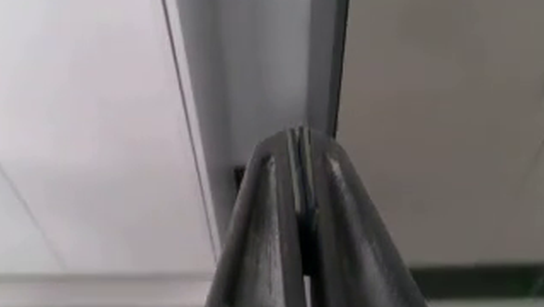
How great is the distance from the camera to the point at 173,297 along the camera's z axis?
3.450 feet

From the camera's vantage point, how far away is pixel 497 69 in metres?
0.695

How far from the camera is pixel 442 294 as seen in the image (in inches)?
43.49

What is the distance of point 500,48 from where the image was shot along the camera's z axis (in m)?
0.668
